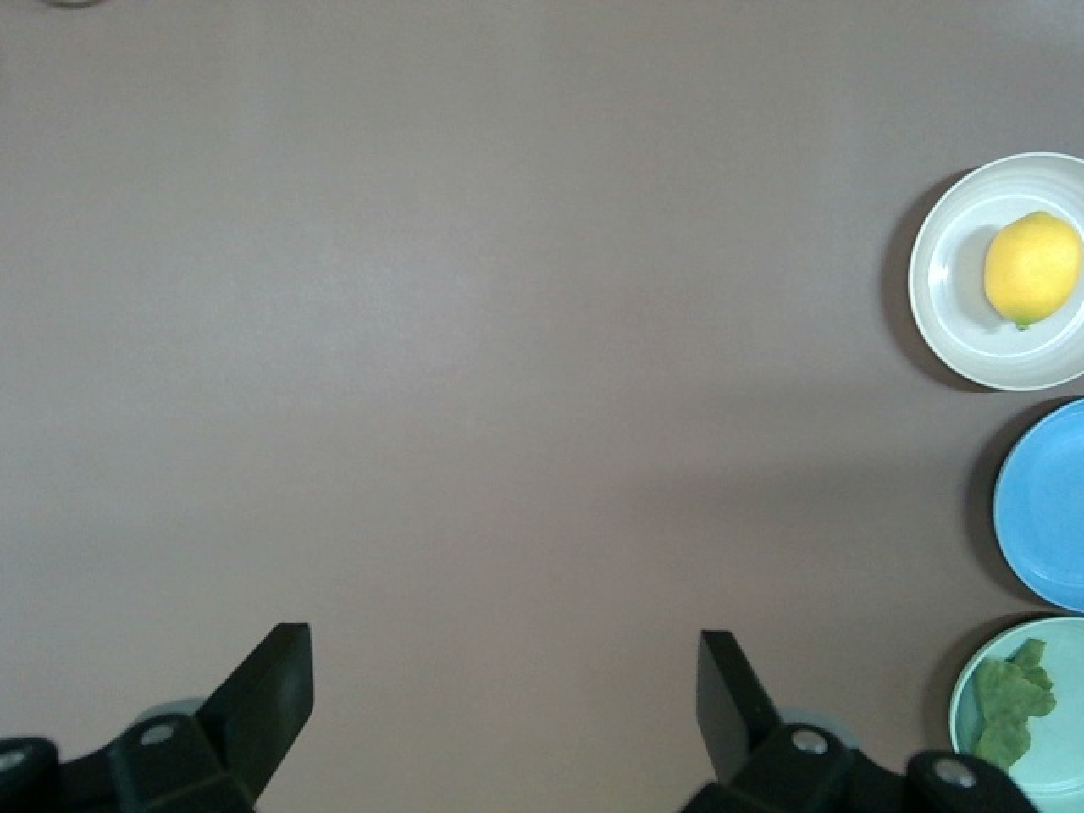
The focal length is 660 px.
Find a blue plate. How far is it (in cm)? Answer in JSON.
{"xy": [1040, 481], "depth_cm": 57.9}
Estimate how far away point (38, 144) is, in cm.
59.4
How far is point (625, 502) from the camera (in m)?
0.61
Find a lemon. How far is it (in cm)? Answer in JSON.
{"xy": [1034, 258], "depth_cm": 51.5}
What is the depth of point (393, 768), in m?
0.65
